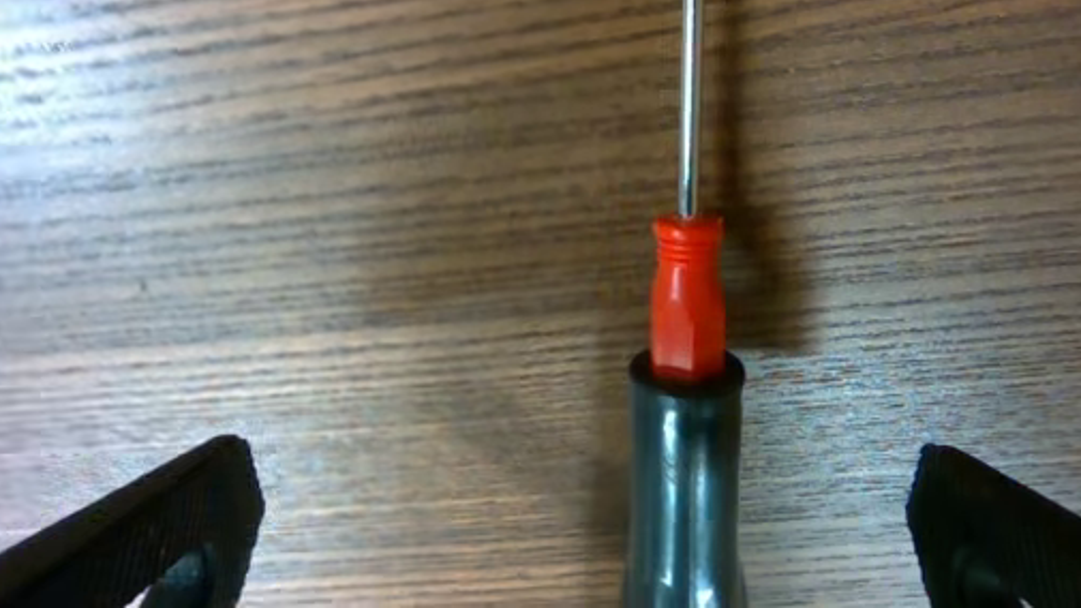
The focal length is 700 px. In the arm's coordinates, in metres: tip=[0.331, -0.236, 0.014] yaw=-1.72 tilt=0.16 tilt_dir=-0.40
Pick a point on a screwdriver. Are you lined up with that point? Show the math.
Screwdriver: at (688, 298)
Where the gripper would land: (576, 383)
Error right in the picture: about 0.016 m
Error up in the picture: about 0.022 m
Picture right, in the arm's axes = (cos(yaw), sin(yaw)) = (cos(-1.72), sin(-1.72)) = (-0.149, -0.989)
Picture up, in the arm's axes = (-sin(yaw), cos(yaw)) = (0.989, -0.149)
Move = error right * picture right + error up * picture up = 0.016 * (-0.149, -0.989) + 0.022 * (0.989, -0.149) = (0.019, -0.019) m
Goal = tip + move = (0.331, -0.236) + (0.019, -0.019) = (0.350, -0.255) m
Distance to move = sqrt(0.019^2 + (-0.019)^2) = 0.027 m
Lined up (within 0.02 m)? 0.027 >= 0.02, so no
